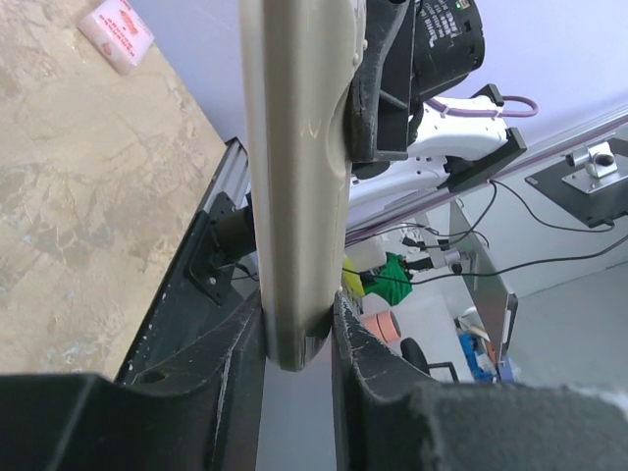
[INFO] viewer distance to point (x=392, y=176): 19.5 inches.
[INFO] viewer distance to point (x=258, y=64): 3.3 inches.
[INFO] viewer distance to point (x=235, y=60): 26.1 inches.
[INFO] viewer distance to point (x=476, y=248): 32.9 inches.
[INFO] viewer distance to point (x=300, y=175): 3.8 inches.
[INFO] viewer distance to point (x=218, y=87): 27.2 inches.
